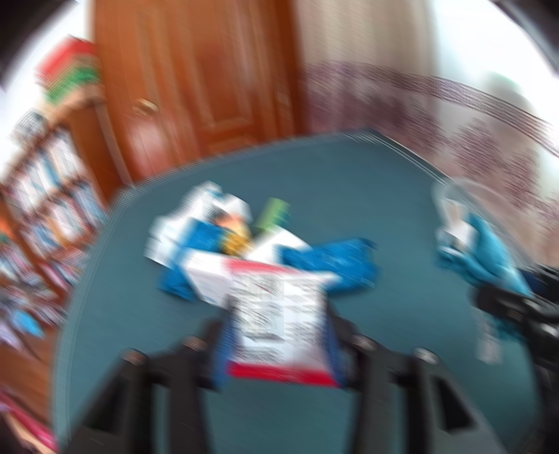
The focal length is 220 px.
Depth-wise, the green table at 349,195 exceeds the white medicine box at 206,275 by 15.3 cm.
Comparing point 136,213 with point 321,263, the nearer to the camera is point 321,263.
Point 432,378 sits 5.1 cm from the camera.
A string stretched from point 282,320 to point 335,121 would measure 58.7 cm.
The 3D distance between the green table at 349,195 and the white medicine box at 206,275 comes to 25.2 cm.
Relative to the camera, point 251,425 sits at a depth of 12.9 cm.
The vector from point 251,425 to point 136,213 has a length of 43.6 cm.
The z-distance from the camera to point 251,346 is 9.7 cm.
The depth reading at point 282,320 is 10.1 cm.
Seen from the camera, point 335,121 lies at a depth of 51.8 cm.
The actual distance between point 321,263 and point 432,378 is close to 15.0 cm.
